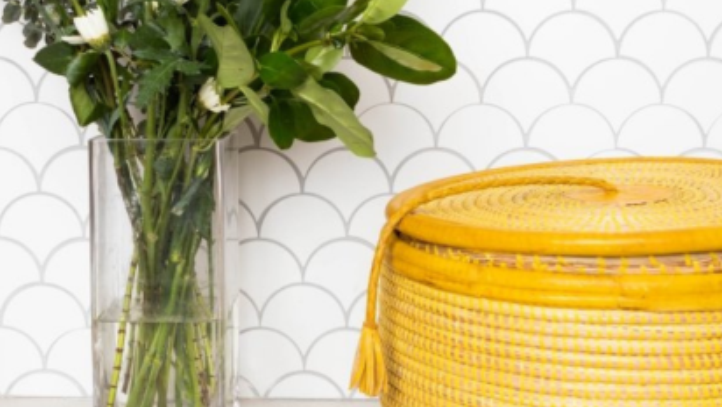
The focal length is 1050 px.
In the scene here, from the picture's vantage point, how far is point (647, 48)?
42.2 inches

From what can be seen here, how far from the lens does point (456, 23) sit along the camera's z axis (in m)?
1.06

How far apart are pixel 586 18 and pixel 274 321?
44 cm

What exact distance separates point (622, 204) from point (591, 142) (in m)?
0.32

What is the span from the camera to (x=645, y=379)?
27.1 inches

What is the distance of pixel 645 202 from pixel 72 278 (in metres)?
0.60

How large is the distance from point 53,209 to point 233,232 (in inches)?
9.6

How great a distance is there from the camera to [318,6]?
0.80m

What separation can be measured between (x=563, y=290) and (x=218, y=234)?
32 cm

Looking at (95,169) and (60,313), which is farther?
(60,313)

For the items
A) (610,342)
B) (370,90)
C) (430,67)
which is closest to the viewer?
(610,342)

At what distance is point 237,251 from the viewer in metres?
0.95

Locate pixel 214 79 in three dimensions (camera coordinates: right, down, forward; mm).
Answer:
(-117, -99, 831)

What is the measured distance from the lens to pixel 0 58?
3.45 ft

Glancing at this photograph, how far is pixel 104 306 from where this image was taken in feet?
2.95

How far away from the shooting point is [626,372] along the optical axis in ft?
2.26

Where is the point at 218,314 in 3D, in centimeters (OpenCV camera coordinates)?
(-12, 10, 90)

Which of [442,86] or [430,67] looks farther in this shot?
[442,86]

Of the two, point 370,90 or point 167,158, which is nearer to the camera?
point 167,158

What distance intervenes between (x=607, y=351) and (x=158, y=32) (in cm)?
41

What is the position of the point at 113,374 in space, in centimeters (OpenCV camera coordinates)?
(-21, 15, 90)

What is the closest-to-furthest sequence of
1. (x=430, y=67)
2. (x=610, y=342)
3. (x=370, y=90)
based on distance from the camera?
(x=610, y=342)
(x=430, y=67)
(x=370, y=90)

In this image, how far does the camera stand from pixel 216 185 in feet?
2.88
